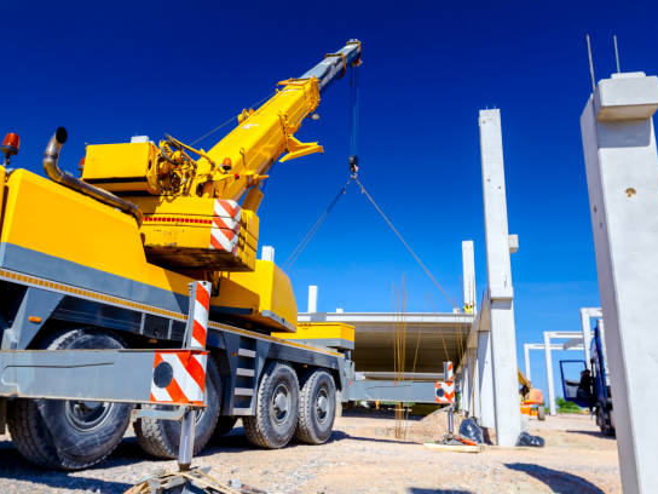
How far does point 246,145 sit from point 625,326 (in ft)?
19.7

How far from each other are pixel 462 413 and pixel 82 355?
1598cm

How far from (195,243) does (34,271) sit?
69.5 inches

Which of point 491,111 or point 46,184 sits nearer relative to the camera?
point 46,184

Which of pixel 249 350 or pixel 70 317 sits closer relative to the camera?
pixel 70 317

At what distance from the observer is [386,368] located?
40715 mm

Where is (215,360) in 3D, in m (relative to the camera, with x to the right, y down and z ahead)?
(-1.47, 1.47, 6.85)

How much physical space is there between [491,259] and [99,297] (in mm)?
9105

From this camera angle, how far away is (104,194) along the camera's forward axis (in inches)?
210

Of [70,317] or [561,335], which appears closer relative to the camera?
[70,317]

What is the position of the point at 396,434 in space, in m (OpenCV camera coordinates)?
(1.61, 4.51, 12.77)

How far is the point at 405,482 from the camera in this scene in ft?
16.9

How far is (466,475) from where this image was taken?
5.56m

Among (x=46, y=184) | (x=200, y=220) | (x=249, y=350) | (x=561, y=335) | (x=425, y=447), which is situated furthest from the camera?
(x=561, y=335)

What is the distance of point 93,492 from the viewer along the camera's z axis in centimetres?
407

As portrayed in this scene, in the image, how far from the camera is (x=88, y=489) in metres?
4.14

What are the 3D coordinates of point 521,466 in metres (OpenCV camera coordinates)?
(2.30, 2.62, 6.36)

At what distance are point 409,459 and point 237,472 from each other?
7.67 feet

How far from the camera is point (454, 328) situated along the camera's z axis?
2351 cm

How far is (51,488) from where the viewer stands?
4.08 m

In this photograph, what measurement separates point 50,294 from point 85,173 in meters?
2.36

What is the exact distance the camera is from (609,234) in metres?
4.24

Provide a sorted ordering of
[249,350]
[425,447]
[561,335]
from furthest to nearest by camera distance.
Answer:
1. [561,335]
2. [425,447]
3. [249,350]
